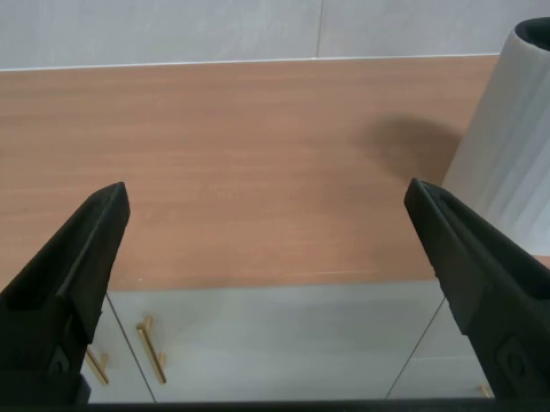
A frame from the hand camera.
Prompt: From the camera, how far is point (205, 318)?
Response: 17.4 inches.

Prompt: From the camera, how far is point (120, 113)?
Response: 25.3 inches.

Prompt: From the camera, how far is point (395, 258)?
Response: 16.3 inches.

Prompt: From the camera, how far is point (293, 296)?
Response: 17.0 inches.

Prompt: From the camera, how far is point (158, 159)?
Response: 21.1 inches.

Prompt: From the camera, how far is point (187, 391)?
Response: 24.4 inches.

